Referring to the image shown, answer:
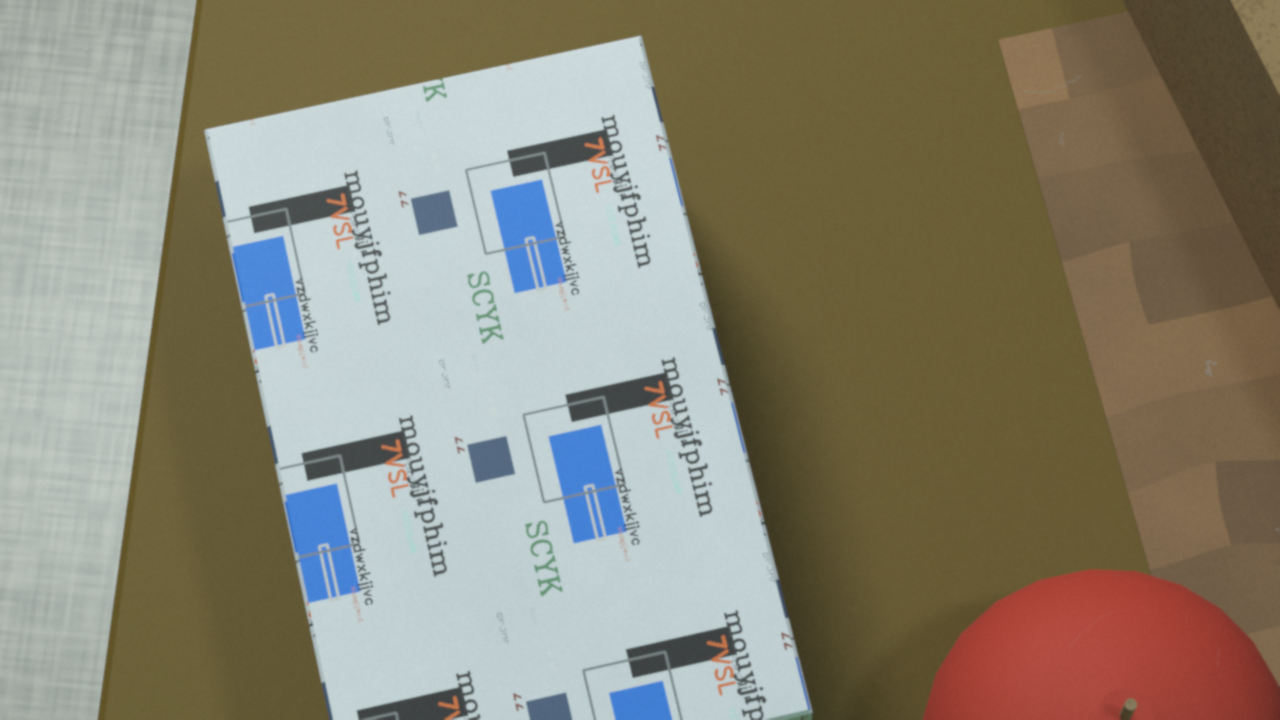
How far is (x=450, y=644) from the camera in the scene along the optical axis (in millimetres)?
827

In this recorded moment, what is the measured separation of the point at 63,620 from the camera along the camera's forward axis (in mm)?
1876

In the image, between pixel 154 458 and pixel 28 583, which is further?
pixel 28 583

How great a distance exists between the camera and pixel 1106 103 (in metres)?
0.94

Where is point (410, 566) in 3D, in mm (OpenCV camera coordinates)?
(-49, 44, 832)

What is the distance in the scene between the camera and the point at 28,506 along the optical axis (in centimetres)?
189.4

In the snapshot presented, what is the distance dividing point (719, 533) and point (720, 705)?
38mm

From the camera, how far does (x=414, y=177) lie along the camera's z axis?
0.86 m

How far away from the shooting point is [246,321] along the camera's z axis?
851 mm

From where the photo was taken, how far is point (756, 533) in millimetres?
835

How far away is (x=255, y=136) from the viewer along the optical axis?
2.835 ft

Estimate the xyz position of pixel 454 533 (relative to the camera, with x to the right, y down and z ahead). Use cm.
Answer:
(-4.0, 3.7, 83.5)

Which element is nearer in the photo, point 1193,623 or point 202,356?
point 1193,623

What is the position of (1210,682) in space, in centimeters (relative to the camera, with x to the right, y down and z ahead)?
(12.1, 6.8, 81.9)

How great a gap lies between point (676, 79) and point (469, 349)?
12.2 cm

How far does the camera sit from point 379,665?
0.83 meters

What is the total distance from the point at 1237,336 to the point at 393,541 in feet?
0.71

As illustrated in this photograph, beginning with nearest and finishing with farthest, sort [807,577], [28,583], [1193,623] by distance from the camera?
[1193,623] < [807,577] < [28,583]

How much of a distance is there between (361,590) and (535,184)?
100 mm

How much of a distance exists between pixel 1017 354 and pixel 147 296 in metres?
1.06

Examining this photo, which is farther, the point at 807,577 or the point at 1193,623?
the point at 807,577

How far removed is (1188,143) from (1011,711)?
179mm

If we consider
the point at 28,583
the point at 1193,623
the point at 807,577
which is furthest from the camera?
the point at 28,583
